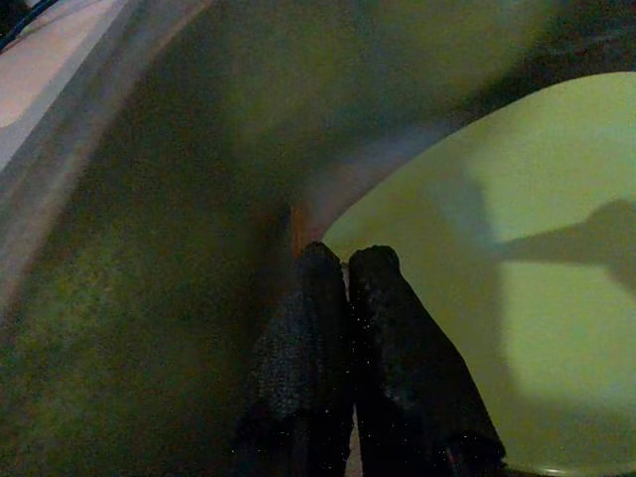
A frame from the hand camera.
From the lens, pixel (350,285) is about 3.5 in away.
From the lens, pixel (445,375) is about 2.4 in away.
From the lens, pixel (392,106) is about 11.2 in away.
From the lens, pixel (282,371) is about 2.4 in away.
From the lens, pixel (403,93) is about 11.0 in away.
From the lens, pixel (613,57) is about 10.5 in away.
